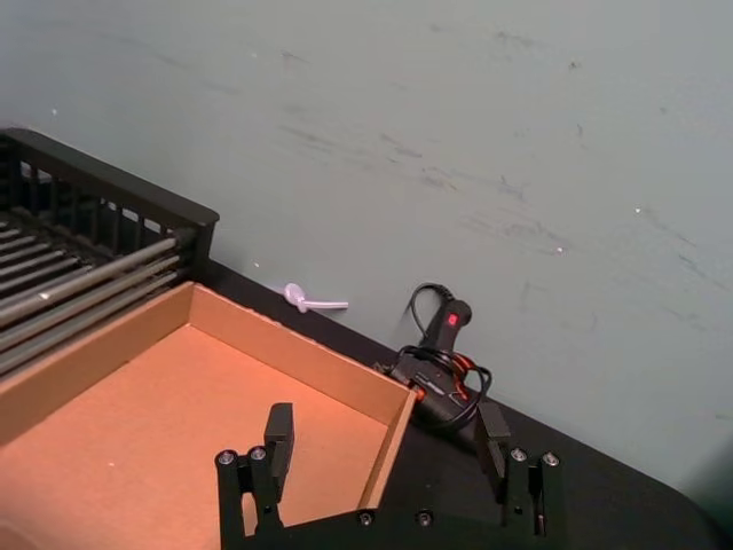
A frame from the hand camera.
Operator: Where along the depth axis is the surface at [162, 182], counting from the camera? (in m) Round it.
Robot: 0.48 m
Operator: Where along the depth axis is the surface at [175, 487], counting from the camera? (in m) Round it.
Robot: 0.25 m
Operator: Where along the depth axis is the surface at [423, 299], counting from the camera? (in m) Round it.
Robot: 0.42 m
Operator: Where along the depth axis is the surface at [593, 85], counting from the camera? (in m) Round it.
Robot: 0.32 m
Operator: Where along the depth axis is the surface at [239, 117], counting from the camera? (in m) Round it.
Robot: 0.43 m
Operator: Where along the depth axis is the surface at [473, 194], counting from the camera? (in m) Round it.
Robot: 0.38 m
